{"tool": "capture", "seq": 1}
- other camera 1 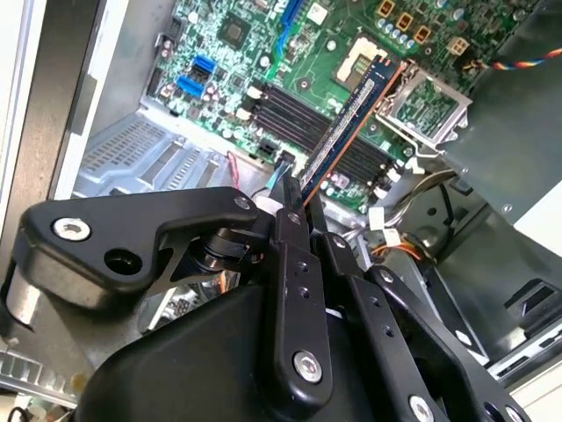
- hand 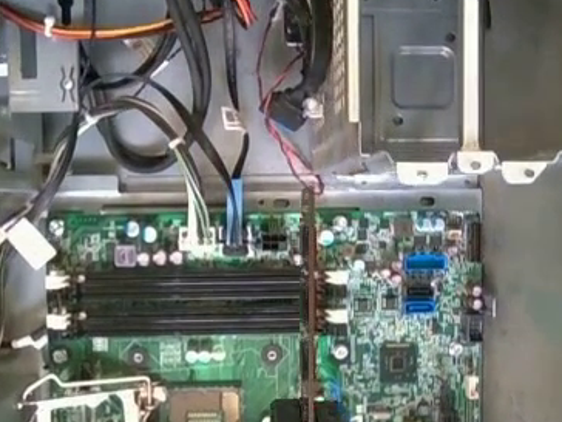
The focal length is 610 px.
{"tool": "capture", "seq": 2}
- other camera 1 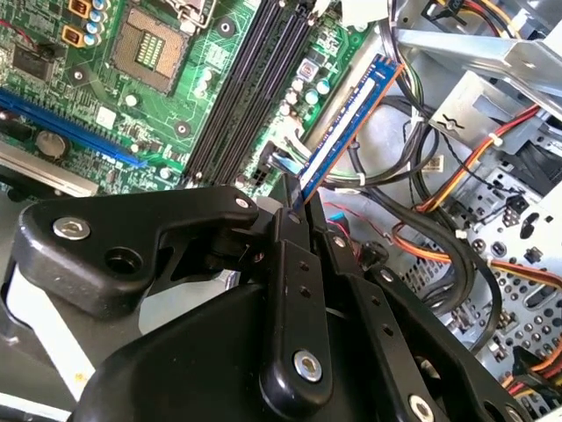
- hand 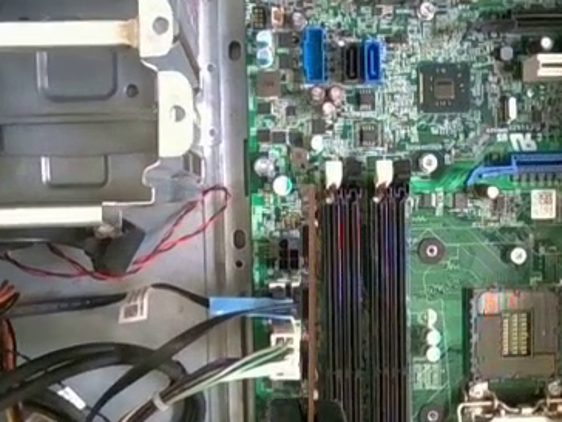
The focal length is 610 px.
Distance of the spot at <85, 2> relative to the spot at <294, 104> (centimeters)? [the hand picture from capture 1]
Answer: around 11.1 centimetres
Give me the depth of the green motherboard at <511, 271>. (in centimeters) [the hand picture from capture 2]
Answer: around 27.7 centimetres
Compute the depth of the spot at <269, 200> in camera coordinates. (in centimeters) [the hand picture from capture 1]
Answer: around 34.9 centimetres
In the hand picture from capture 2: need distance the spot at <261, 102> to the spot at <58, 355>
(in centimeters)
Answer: around 13.3 centimetres
